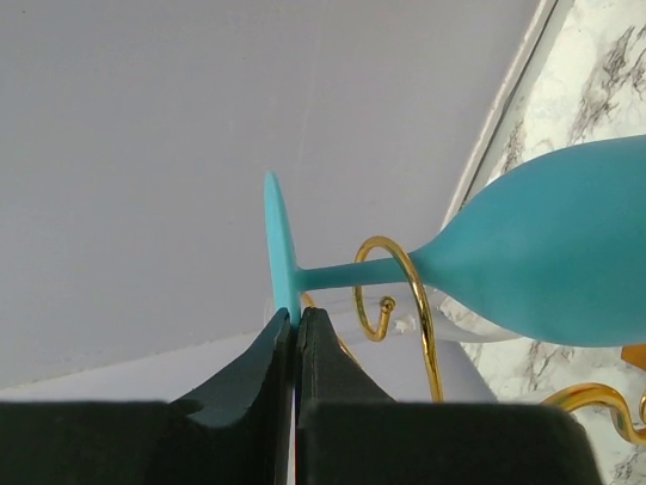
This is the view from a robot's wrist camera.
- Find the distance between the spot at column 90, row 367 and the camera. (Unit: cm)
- 60.9cm
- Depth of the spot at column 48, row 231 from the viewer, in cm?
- 46.4cm
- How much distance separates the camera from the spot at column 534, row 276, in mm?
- 160mm
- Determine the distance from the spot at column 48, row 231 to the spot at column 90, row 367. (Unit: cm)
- 23.1cm
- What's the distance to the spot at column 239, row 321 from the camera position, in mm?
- 672mm
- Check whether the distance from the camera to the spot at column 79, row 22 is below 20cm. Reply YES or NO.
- NO
